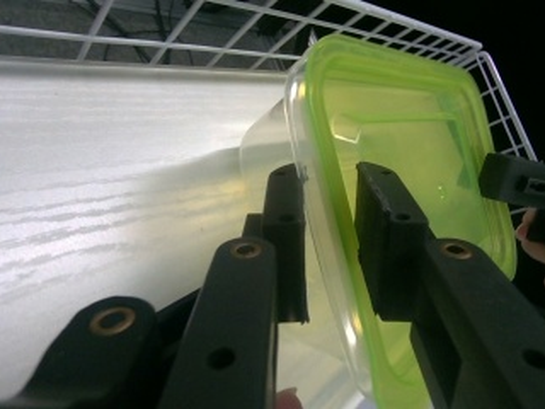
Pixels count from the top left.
What's the z-distance of the point at x=91, y=343 from the camera? Answer: Around 0.056 m.
depth from camera for the point at x=40, y=82 Answer: Around 0.116 m.
The point at x=222, y=348 vs the point at x=2, y=140, which is nearer the lens? Answer: The point at x=222, y=348.
